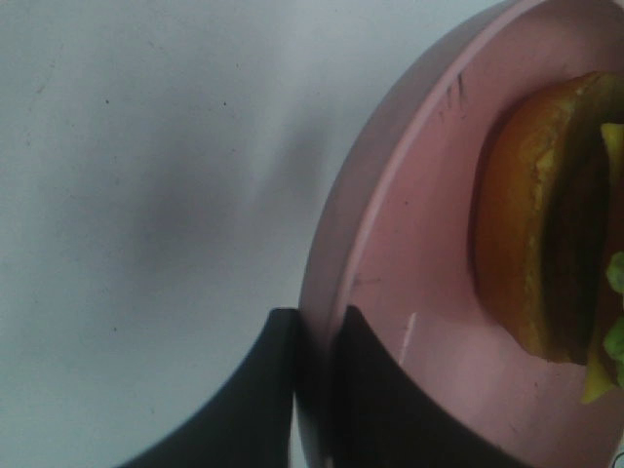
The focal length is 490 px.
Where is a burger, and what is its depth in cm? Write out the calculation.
Position in the image: (546, 224)
Opposite edges: (548, 86), (548, 360)
Apparent size = 360 − 86 = 274 px
Real size ≈ 8.7 cm
Distance from the camera = focal length × real size / apparent size = 490 × 8.7 / 274 = 15.6 cm
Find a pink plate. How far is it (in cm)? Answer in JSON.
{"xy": [390, 245], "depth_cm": 14.5}
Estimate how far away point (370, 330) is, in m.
0.102
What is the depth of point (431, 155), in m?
0.149
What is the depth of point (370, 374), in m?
0.084
